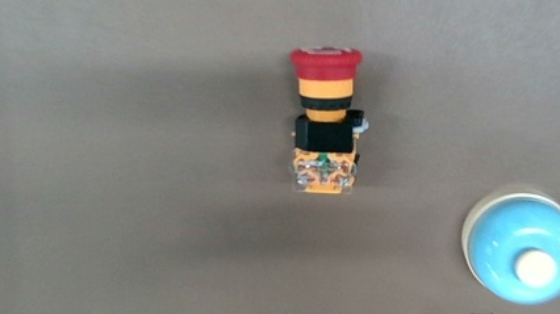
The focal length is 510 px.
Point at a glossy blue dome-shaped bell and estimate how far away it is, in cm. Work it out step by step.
Location: (522, 246)
Edges: (521, 192), (521, 302)
Size in pixels = 302 − 192 = 110 px
Physical size ≈ 6.0 cm
Depth = focal length × physical size ÷ size in pixels = 510 × 6.0 ÷ 110 = 27.8 cm
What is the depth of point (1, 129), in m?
0.316
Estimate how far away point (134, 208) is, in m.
0.319
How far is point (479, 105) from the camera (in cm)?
28.9
